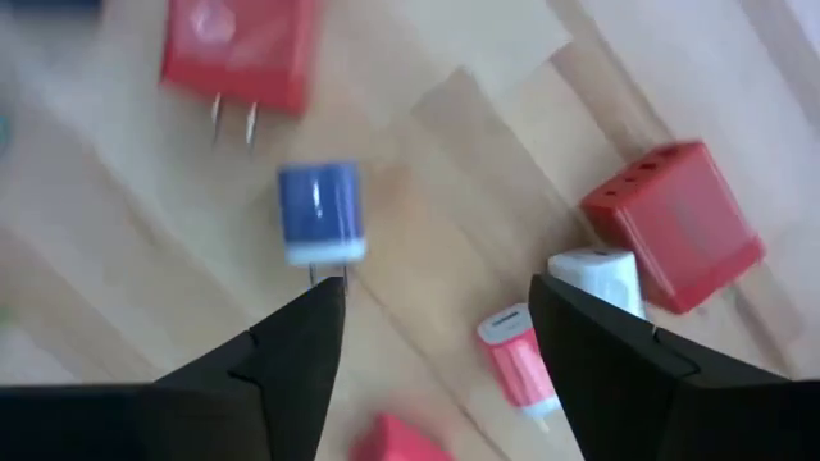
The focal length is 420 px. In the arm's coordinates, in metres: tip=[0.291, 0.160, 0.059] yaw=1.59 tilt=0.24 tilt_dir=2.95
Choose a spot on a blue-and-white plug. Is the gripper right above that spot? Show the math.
Blue-and-white plug: pixel (320, 210)
Going straight down, the gripper lands at: (424, 250)
Gap right in the image ≈ -0.039 m
Gap up in the image ≈ 0.020 m
Image right, in the arm's axes = (cos(yaw), sin(yaw)) = (cos(1.59), sin(1.59)) = (-0.019, 1.000)
Image up, in the arm's axes = (-sin(yaw), cos(yaw)) = (-1.000, -0.019)
Move = gap right · image right + gap up · image up = -0.039 · (-0.019, 1.000) + 0.020 · (-1.000, -0.019) = (-0.019, -0.039) m
New position = tip + move = (0.291, 0.160) + (-0.019, -0.039) = (0.272, 0.121) m
Distance to move = √((-0.019)² + (-0.039)²) = 0.043 m
Lined up (within 0.02 m)? 0.043 ≥ 0.02, so no
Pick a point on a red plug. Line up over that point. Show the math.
Red plug: pixel (237, 51)
Going straight down, the gripper lands at: (424, 250)
Gap right in the image ≈ -0.064 m
Gap up in the image ≈ 0.072 m
Image right, in the arm's axes = (cos(yaw), sin(yaw)) = (cos(1.59), sin(1.59)) = (-0.019, 1.000)
Image up, in the arm's axes = (-sin(yaw), cos(yaw)) = (-1.000, -0.019)
Move = gap right · image right + gap up · image up = -0.064 · (-0.019, 1.000) + 0.072 · (-1.000, -0.019) = (-0.071, -0.065) m
New position = tip + move = (0.291, 0.160) + (-0.071, -0.065) = (0.220, 0.095) m
Distance to move = √((-0.071)² + (-0.065)²) = 0.096 m
Already lined up (within 0.02 m)? 0.096 ≥ 0.02, so no
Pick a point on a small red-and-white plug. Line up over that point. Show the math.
Small red-and-white plug: pixel (520, 359)
Going straight down, the gripper lands at: (424, 250)
Gap right in the image ≈ 0.036 m
Gap up in the image ≈ -0.039 m
Image right, in the arm's axes = (cos(yaw), sin(yaw)) = (cos(1.59), sin(1.59)) = (-0.019, 1.000)
Image up, in the arm's axes = (-sin(yaw), cos(yaw)) = (-1.000, -0.019)
Move = gap right · image right + gap up · image up = 0.036 · (-0.019, 1.000) + (-0.039) · (-1.000, -0.019) = (0.038, 0.037) m
New position = tip + move = (0.291, 0.160) + (0.038, 0.037) = (0.329, 0.197) m
Distance to move = √(0.038² + 0.037²) = 0.053 m
Already lined up (within 0.02 m)? 0.053 ≥ 0.02, so no
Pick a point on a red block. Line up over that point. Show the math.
Red block: pixel (673, 224)
Going straight down, the gripper lands at: (424, 250)
Gap right in the image ≈ 0.094 m
Gap up in the image ≈ 0.013 m
Image right, in the arm's axes = (cos(yaw), sin(yaw)) = (cos(1.59), sin(1.59)) = (-0.019, 1.000)
Image up, in the arm's axes = (-sin(yaw), cos(yaw)) = (-1.000, -0.019)
Move = gap right · image right + gap up · image up = 0.094 · (-0.019, 1.000) + 0.013 · (-1.000, -0.019) = (-0.015, 0.094) m
New position = tip + move = (0.291, 0.160) + (-0.015, 0.094) = (0.276, 0.254) m
Distance to move = √((-0.015)² + 0.094²) = 0.095 m
Already lined up (within 0.02 m)? 0.095 ≥ 0.02, so no
